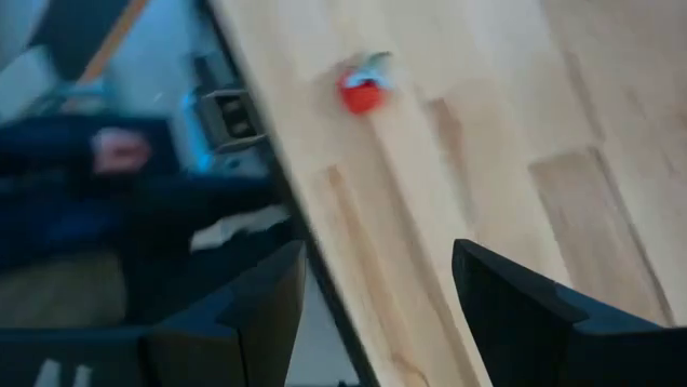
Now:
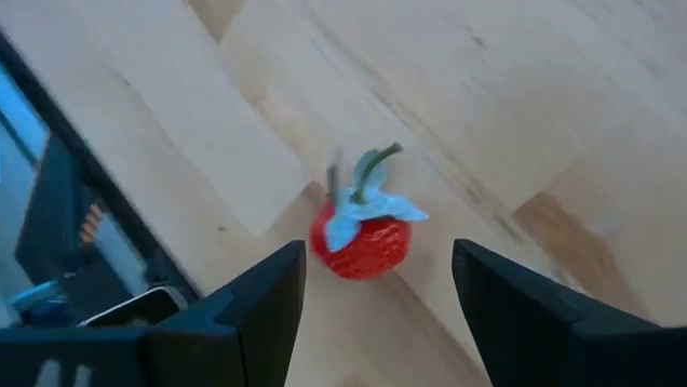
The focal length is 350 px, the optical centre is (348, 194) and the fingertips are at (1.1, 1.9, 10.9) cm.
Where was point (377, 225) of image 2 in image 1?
[369, 83]
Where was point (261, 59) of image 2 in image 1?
out of view
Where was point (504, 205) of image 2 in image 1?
[426, 96]
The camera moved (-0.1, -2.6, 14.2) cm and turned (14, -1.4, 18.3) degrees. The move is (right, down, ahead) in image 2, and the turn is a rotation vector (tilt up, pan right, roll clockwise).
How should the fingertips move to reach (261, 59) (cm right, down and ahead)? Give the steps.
Same point in image 1: out of view, so can't triangulate
Estimated depth ≈ 14.7 cm
Right of the camera = (x − centre x) × depth / focal length = (261 − 348) × 14.7 / 350 = -3.7 cm
Down from the camera = (y − centre y) × depth / focal length = (59 − 194) × 14.7 / 350 = -5.7 cm
Offset = (right, down, depth) − fingertips = (-3.7, -5.7, 14.7) − (1.1, 1.9, 10.9) = (-4.8, -7.6, 3.8) cm
Between the fingers? no
